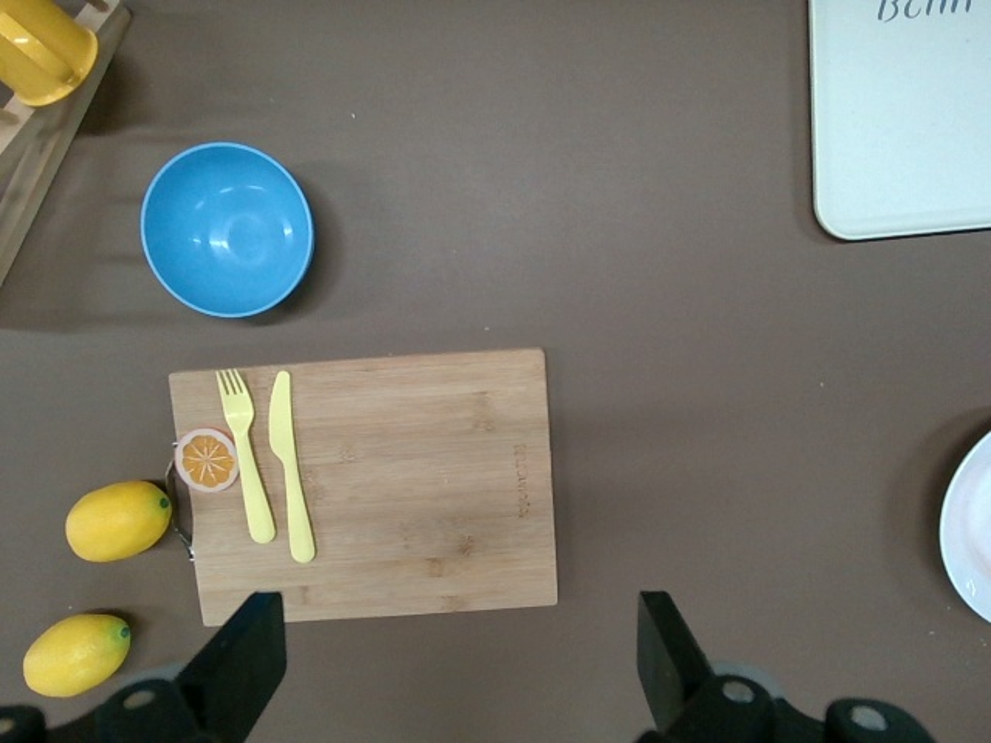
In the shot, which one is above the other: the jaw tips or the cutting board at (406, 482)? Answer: the cutting board at (406, 482)
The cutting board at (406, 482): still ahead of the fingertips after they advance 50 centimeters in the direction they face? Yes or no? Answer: no
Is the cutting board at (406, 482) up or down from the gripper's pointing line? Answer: down
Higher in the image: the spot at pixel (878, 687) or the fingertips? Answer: the fingertips
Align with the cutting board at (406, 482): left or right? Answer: left
